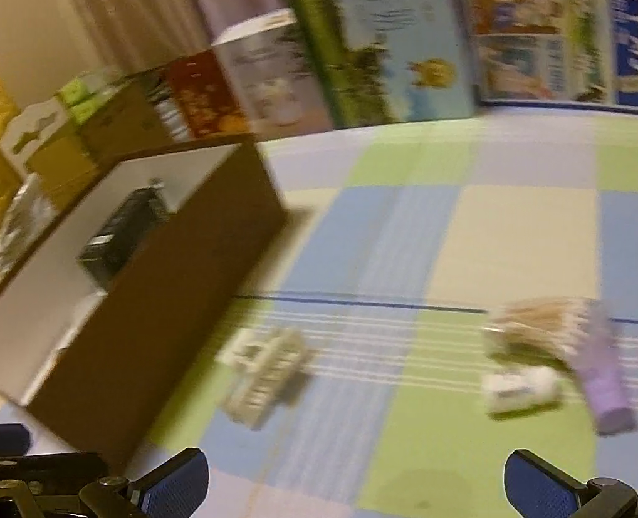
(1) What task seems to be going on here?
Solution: The gripper seems to be about to pick up small objects, perhaps to put them in the open box.
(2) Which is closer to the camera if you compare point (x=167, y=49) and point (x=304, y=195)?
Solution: point (x=304, y=195)
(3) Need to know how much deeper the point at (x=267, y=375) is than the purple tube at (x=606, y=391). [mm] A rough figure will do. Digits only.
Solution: 104
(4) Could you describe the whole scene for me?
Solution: A surface covered with a blue, green and cream checked cloth holds a few small objects, including a pale blocky item, a small white cylinder and a purple tube-like thing. On the left is an open brown box with a white interior and a black box inside it. Colourful books or boxes stand along the back, and two dark gripper fingers show at the bottom edge.
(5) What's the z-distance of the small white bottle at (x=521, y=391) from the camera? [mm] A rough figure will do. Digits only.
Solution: 272
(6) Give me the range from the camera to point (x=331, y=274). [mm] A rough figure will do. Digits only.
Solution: 450
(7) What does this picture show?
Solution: It shows a gripper's view of small objects on a checked cloth beside an open brown box, with colourful books or boxes behind.
